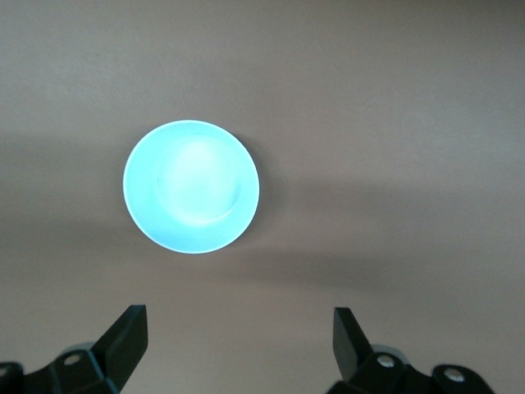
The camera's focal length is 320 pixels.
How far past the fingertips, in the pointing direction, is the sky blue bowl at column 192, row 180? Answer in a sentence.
The remaining forward travel before the fingers are even with the sky blue bowl at column 192, row 180 is 16.3cm.
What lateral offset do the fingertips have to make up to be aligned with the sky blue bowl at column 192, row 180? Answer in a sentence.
Relative to the jaws, the side-to-side position of the sky blue bowl at column 192, row 180 is 6.0cm left.
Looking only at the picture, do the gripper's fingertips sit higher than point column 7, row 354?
Yes.
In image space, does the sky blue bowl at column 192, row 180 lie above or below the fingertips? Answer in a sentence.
The sky blue bowl at column 192, row 180 appears above the fingertips in the shot.
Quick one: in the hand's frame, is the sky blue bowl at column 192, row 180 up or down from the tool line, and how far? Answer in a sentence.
The up/down move of the end effector in its own frame that lines it up with the sky blue bowl at column 192, row 180 is 5.9cm up.
